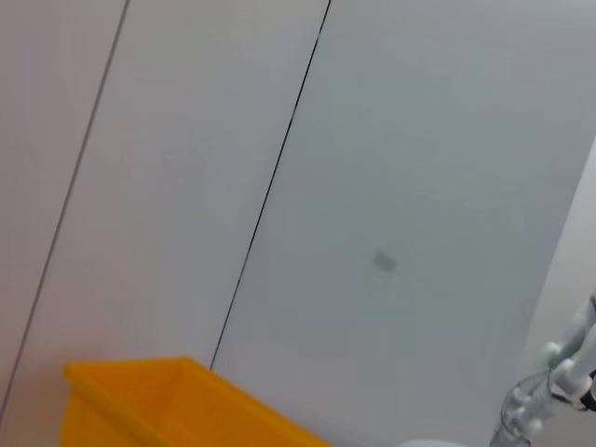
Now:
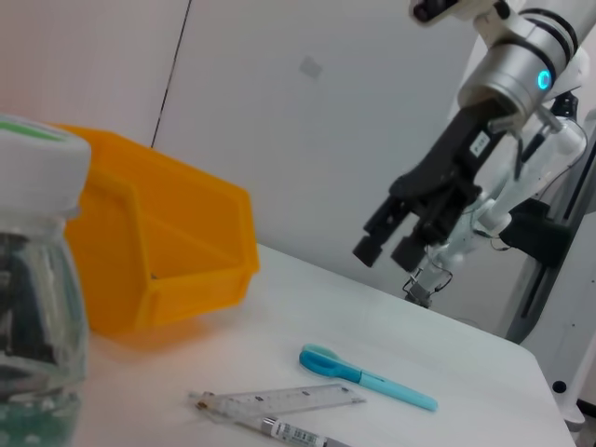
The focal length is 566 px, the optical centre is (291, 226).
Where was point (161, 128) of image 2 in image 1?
[231, 315]
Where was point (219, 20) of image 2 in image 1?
[292, 215]
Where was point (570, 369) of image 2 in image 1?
out of view
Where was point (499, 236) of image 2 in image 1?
[580, 397]
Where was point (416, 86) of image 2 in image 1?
[496, 283]
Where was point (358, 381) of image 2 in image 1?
out of view
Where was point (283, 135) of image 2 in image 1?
[355, 327]
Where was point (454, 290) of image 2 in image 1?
out of view
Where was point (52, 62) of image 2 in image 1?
[135, 276]
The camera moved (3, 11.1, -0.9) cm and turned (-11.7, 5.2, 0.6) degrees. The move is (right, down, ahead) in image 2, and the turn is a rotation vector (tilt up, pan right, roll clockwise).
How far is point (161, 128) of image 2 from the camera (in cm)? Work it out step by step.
Same point in image 1: (231, 315)
Lens distortion: small
Corrected for the turn = (231, 315) rotated by (11.7, -5.2, -0.6) degrees = (180, 200)
Parallax in y = 200 - 128 = 72 px
Pixels from centre = 200 - 226 = -26 px
Depth = (focal length * move down - pixels from centre * move ahead) / parallax = (566 * 11.1 - (-26) * (-0.9)) / 72 = (6282.6 - 23.4) / 72 = 6259.2 / 72 = 86.9 cm
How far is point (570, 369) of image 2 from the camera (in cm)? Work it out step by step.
Same point in image 1: out of view, so can't triangulate
Depth ≈ 186.8 cm
